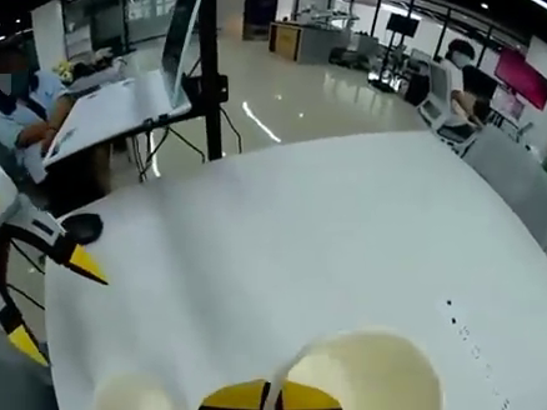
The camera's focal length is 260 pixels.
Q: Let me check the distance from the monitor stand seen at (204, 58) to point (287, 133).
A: 1.68 m
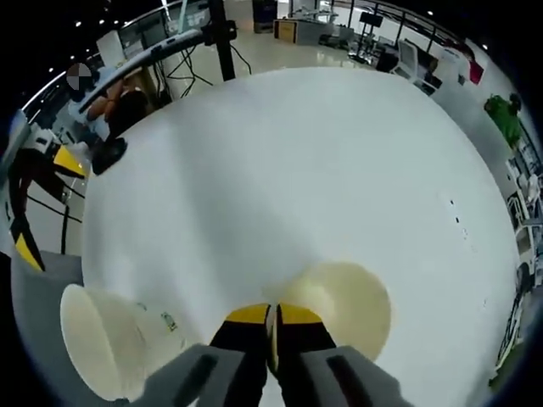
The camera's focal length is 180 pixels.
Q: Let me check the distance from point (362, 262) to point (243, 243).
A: 0.12 m
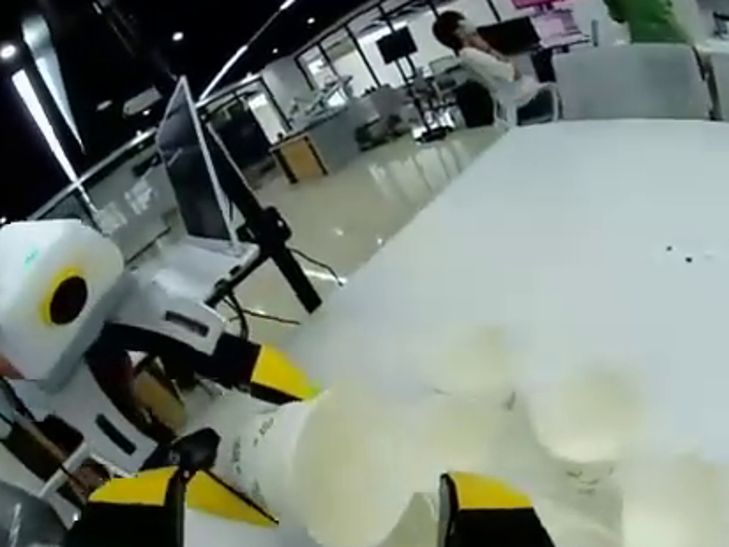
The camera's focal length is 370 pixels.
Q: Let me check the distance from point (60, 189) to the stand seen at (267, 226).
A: 5.26 m
